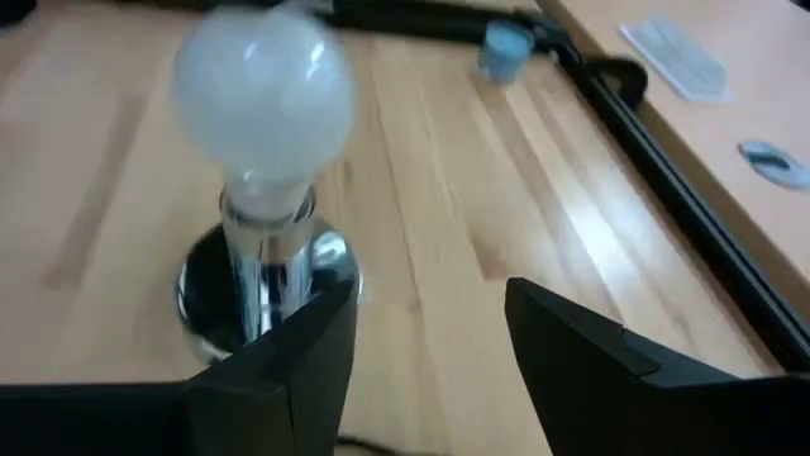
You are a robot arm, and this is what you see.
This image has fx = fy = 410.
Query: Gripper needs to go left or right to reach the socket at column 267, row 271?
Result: Left, judging by the image.
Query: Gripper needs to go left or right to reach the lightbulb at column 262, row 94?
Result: Left, judging by the image.
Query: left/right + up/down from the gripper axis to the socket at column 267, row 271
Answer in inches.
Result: It's 2.9 inches left and 1.3 inches down.
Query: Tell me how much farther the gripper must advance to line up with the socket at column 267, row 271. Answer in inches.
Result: That'd be 3.0 inches.
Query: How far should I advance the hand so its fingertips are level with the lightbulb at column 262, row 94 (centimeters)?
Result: Around 3.0 centimeters forward.
